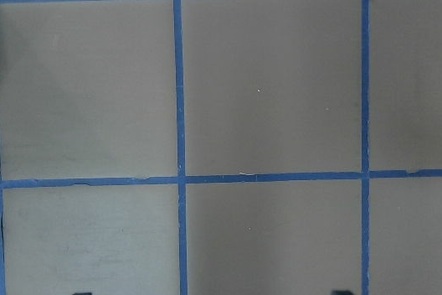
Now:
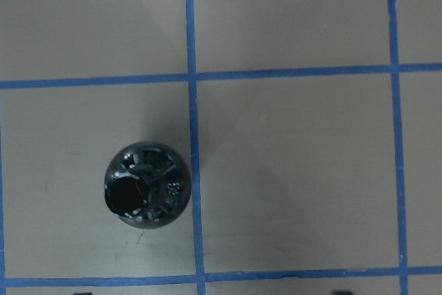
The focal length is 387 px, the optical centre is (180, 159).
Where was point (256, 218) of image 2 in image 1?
[49, 130]
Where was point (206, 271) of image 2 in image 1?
[3, 178]
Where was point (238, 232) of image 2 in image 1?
[33, 143]
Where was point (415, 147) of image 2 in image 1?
[193, 67]
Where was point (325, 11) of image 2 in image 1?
out of view
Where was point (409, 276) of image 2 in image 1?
[187, 185]
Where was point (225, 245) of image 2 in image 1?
[20, 154]
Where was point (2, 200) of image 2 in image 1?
out of view
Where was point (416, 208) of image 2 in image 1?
[194, 123]
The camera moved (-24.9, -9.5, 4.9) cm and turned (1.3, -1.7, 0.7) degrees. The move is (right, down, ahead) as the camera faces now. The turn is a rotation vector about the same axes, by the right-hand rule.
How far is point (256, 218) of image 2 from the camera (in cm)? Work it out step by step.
Same point in image 1: (49, 130)
Lens distortion: small
Without the rotation = (49, 130) rotated by (-1.3, 1.7, -0.7) degrees = (62, 141)
Parallax in x = 62 − 256 = -194 px
Pixels from centre = 62 − 180 = -118 px
Depth = (focal length × move right − pixels from centre × move ahead) / parallax = (387 × (-24.9) − (-118) × 4.9) / (-194) = (-9636.3 − (-578.2)) / (-194) = -9058.1 / (-194) = 46.7 cm
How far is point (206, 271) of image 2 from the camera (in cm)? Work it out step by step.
Same point in image 1: (3, 178)
Lens distortion: small
Without the rotation = (3, 178) rotated by (-1.3, 1.7, -0.7) degrees = (17, 189)
Parallax in x = 17 − 206 = -189 px
Pixels from centre = 17 − 180 = -163 px
Depth = (focal length × move right − pixels from centre × move ahead) / parallax = (387 × (-24.9) − (-163) × 4.9) / (-189) = (-9636.3 − (-798.7)) / (-189) = -8837.6 / (-189) = 46.8 cm
